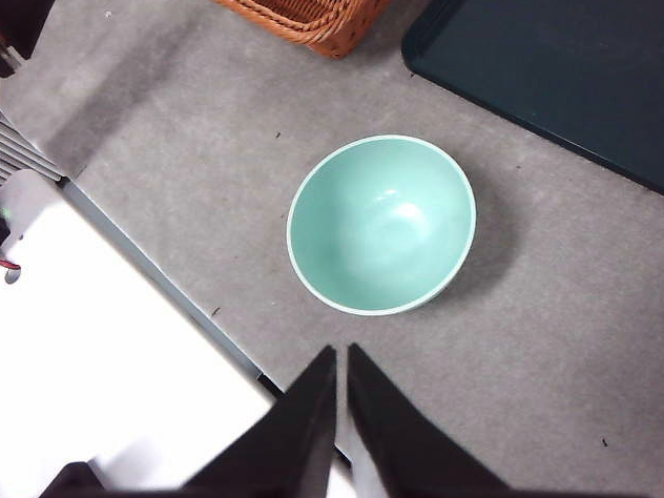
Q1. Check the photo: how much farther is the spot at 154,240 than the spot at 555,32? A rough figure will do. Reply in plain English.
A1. 6 cm farther.

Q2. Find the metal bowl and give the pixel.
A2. I don't see a metal bowl.

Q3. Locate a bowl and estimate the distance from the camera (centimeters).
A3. 381,224, 34 cm

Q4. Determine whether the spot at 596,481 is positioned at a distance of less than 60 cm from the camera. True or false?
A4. true

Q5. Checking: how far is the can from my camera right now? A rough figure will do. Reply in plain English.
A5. I can't see the can here.

